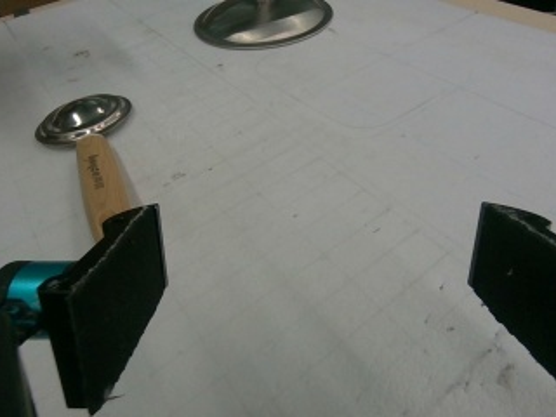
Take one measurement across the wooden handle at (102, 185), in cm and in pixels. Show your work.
Physical span ≈ 2.2 cm
Endpoints: (82, 191), (122, 180)
Apparent span = √((122 − 82)² + (191 − 180)²) = 41 px
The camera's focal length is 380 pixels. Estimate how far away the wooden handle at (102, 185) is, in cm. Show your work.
Distance = focal length × physical span / apparent span = 380 × 2.2 / 41 = 20.4 cm
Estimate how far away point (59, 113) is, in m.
0.294
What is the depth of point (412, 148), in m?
0.242
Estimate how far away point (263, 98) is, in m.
0.298
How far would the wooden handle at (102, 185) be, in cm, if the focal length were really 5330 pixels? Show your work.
Distance = focal length × physical span / apparent span = 5330 × 2.2 / 41 = 286.0 cm
